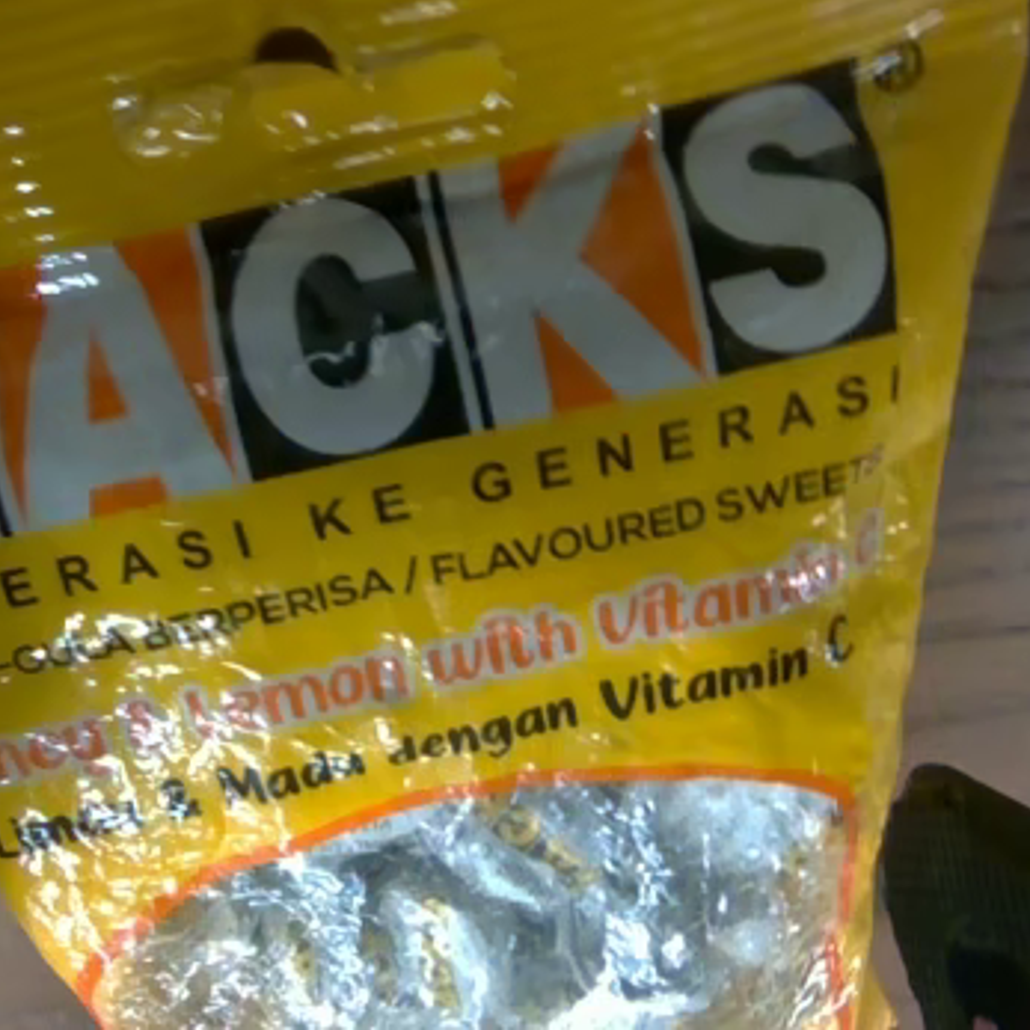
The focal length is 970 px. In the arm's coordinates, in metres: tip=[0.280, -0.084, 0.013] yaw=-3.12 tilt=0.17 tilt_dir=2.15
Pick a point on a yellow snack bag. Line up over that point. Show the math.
Yellow snack bag: at (167, 241)
Spot straight below the gripper: (393, 662)
Offset right in the image ≈ -0.017 m
Offset up in the image ≈ 0.058 m
Image right, in the arm's axes = (cos(yaw), sin(yaw)) = (cos(-3.12), sin(-3.12)) = (-1.000, -0.022)
Image up, in the arm's axes = (-sin(yaw), cos(yaw)) = (0.022, -1.000)
Move = offset right × image right + offset up × image up = -0.017 × (-1.000, -0.022) + 0.058 × (0.022, -1.000) = (0.018, -0.058) m
Goal = tip + move = (0.280, -0.084) + (0.018, -0.058) = (0.298, -0.142) m
Distance to move = √(0.018² + (-0.058)²) = 0.061 m
Already lined up (within 0.02 m)? 0.061 ≥ 0.02, so no
